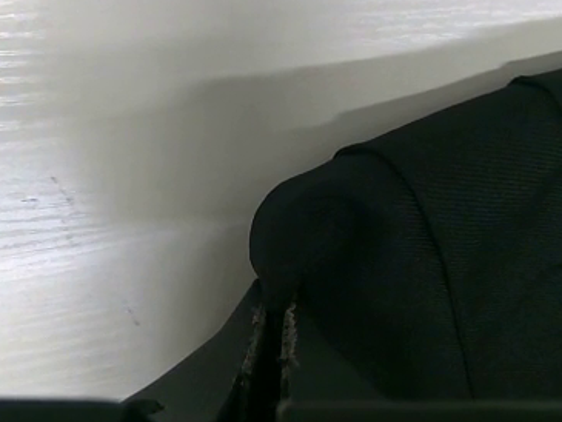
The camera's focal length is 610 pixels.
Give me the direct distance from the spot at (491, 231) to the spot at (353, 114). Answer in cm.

4.6

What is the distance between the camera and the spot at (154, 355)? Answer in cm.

17.9

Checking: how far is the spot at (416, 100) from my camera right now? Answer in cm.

15.9

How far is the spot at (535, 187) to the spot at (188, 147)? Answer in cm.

8.6

